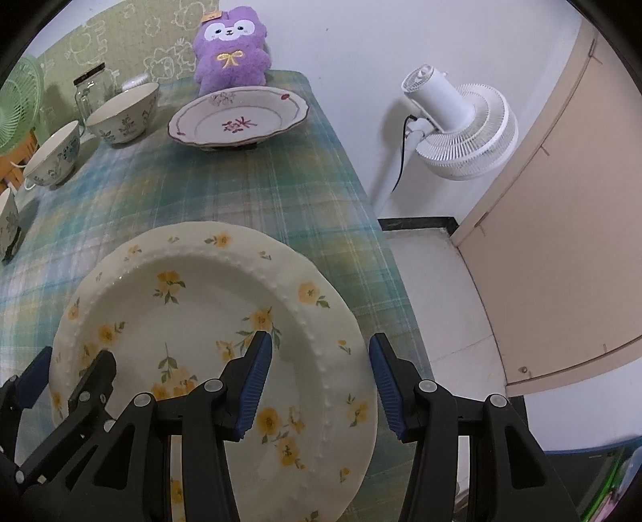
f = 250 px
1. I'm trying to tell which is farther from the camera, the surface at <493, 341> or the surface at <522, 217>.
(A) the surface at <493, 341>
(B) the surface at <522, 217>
A
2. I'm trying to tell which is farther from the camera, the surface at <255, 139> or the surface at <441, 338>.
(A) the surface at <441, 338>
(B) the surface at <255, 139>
A
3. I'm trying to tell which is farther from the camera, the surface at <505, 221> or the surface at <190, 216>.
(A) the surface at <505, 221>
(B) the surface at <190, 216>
A
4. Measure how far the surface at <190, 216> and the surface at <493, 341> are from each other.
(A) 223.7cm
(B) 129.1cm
B
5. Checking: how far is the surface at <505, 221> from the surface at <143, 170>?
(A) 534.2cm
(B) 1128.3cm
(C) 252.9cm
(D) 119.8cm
D
